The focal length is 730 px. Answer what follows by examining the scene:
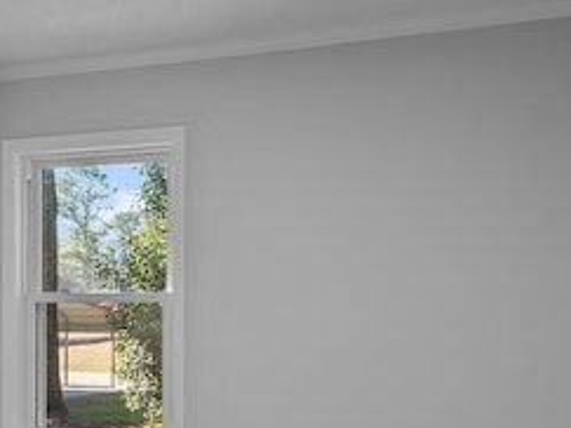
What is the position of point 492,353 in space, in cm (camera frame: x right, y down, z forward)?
(84, 57, 288)

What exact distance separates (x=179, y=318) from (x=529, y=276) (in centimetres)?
155

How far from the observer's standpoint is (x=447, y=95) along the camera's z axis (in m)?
3.07

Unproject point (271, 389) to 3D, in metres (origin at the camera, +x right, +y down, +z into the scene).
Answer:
(-0.06, 0.78, 3.16)

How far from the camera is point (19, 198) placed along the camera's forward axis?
3.75 metres

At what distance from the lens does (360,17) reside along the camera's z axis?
10.2 feet

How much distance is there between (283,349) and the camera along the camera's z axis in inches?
125

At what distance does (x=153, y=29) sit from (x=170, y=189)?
0.69 metres

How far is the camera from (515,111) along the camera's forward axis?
117 inches

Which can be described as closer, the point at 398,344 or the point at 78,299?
the point at 398,344

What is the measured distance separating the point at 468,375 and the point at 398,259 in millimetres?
556

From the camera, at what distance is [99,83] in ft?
12.0

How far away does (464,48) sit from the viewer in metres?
3.08

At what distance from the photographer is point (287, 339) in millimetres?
3164

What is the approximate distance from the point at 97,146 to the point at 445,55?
1.67 m

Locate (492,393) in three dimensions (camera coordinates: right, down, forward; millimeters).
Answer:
(836, 729, 2863)

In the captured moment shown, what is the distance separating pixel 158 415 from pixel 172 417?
6.9 inches

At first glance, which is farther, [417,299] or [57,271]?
[57,271]

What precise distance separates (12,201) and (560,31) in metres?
2.64

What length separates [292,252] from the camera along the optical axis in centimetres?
321

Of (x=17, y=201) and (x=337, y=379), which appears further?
(x=17, y=201)
